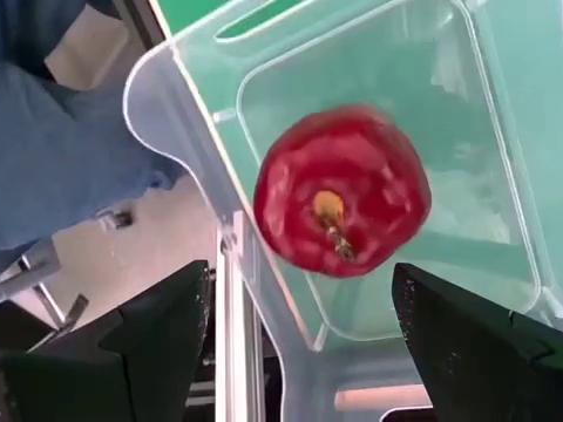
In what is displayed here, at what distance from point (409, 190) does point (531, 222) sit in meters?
0.102

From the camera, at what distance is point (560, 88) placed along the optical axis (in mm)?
165

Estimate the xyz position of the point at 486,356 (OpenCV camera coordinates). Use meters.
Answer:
(0.037, 0.026, 0.069)

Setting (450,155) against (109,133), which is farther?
(109,133)

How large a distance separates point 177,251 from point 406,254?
0.946m

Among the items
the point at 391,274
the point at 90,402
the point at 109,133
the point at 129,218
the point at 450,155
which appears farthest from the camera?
the point at 129,218

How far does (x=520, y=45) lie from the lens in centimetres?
16.4

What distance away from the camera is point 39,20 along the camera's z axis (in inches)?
20.27

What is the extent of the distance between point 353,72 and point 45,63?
56.5 centimetres

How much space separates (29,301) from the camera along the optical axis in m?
1.178

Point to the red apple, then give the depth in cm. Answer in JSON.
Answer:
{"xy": [341, 191], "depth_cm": 12.3}

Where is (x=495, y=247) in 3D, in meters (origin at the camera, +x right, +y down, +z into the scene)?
(0.108, 0.019, 0.196)

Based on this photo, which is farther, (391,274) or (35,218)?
(35,218)

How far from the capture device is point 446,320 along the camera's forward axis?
0.267 feet

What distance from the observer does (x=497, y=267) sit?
198mm

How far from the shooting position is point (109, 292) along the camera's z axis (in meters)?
1.220

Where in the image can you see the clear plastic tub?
[499, 140]

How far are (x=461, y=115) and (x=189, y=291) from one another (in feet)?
0.508

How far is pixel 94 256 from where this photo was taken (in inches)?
47.01
